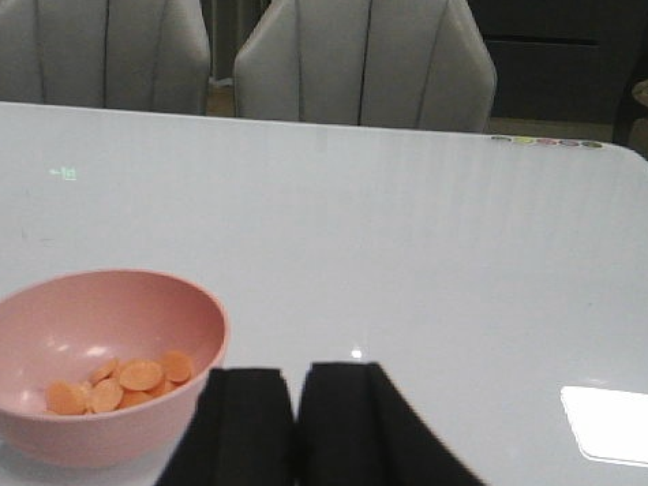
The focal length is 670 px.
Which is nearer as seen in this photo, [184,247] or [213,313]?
[213,313]

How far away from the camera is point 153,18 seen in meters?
1.260

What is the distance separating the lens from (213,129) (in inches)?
33.44

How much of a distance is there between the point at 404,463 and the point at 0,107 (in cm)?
94.7

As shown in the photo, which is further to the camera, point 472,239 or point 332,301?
point 472,239

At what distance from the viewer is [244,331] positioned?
451 mm

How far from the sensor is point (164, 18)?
124.7 centimetres

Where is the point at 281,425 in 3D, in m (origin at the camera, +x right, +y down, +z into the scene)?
(-0.006, 0.027, 0.098)

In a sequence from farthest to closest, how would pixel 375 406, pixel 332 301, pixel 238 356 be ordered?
pixel 332 301 → pixel 238 356 → pixel 375 406

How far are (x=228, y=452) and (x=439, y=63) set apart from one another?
3.872 feet

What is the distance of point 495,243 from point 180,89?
817mm

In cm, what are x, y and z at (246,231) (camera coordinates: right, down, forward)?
(-6.9, -1.0, 59.0)

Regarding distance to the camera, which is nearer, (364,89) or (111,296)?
(111,296)

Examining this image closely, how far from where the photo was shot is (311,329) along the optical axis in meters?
0.458

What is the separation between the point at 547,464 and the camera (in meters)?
0.360

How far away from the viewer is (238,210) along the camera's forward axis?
0.628 metres

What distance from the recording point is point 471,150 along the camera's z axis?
815 millimetres

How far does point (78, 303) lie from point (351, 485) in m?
0.335

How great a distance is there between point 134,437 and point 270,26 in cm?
101.7

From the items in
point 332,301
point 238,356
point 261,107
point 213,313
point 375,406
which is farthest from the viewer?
point 261,107

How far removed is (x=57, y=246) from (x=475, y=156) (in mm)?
482

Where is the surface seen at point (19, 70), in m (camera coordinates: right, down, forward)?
(-0.582, -0.330, 1.253)

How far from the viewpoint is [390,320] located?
0.474 m
